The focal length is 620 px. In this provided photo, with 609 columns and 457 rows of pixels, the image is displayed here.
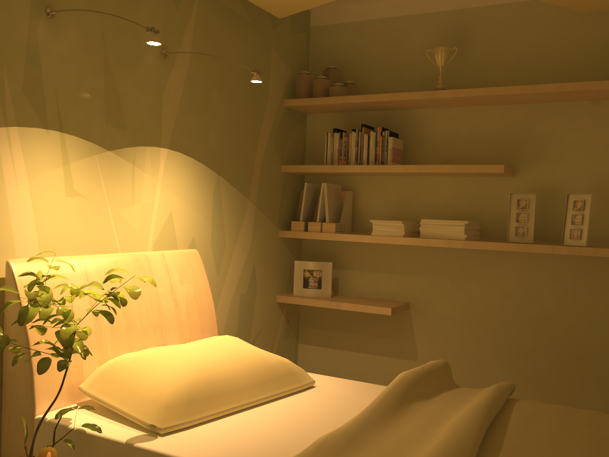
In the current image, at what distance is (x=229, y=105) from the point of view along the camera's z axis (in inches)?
130

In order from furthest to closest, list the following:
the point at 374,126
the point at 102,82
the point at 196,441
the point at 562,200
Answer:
the point at 374,126
the point at 562,200
the point at 102,82
the point at 196,441

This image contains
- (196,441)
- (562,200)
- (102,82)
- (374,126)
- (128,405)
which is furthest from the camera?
(374,126)

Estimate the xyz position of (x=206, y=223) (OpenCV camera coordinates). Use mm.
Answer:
(-502, -25, 3165)

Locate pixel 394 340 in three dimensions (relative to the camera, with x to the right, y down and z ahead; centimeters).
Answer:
(55, 68, 376)

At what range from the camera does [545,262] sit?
334 centimetres

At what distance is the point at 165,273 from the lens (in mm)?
2757

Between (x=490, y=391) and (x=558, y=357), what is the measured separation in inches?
52.7

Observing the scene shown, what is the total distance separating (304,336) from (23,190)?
2256 mm

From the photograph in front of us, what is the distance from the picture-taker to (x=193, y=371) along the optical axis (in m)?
2.14

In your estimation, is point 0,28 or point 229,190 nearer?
point 0,28

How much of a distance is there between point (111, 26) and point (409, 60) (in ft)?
6.02

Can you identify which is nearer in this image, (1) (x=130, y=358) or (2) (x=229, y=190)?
(1) (x=130, y=358)

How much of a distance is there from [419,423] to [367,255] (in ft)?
6.24

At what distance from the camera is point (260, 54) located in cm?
353

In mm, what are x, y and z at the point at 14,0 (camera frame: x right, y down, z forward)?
(-1007, -793, 2170)

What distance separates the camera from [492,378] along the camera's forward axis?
348 centimetres

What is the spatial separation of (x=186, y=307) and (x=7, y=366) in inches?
32.8

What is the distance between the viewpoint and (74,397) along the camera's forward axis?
2215 mm

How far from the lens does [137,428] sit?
198 cm

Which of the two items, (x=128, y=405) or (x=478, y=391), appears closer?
(x=128, y=405)

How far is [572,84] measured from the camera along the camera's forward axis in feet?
9.84

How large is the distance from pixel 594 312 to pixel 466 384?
0.81 metres
